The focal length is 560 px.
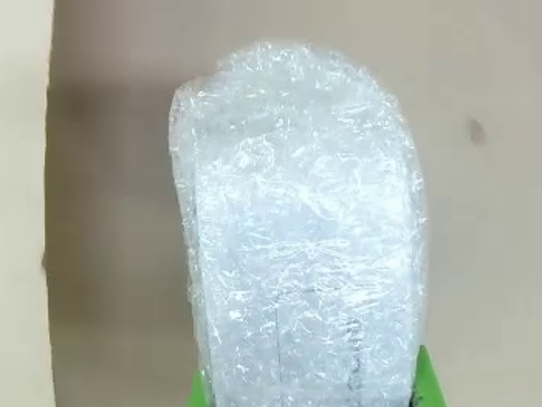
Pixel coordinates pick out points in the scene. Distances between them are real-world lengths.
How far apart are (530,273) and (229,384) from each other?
287 mm

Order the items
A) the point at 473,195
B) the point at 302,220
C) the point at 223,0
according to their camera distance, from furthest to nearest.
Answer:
the point at 473,195, the point at 223,0, the point at 302,220

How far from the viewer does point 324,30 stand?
0.318m

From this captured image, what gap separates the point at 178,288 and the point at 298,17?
176mm

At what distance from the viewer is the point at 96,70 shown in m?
0.314

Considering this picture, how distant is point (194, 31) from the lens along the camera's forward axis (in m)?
0.315

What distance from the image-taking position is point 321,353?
0.379 ft

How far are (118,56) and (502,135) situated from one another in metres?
0.239

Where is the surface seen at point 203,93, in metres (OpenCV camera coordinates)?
(-0.014, -0.023, 0.117)

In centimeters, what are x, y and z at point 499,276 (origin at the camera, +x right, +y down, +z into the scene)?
(14.8, 4.6, 34.1)

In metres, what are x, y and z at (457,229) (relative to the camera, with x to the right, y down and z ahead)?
(0.116, 0.016, 0.336)

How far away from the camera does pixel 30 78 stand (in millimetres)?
208

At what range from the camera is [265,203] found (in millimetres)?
111

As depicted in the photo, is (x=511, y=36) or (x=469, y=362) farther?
(x=469, y=362)

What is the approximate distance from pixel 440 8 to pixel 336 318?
0.266 meters

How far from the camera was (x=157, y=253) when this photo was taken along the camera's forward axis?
0.328m

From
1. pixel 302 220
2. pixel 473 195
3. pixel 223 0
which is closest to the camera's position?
pixel 302 220

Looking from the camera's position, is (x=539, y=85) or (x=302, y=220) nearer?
(x=302, y=220)

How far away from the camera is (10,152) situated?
0.211 m

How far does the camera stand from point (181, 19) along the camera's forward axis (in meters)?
0.313

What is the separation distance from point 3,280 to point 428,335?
9.96 inches

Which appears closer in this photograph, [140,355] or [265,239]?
[265,239]

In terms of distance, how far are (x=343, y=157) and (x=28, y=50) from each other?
157mm
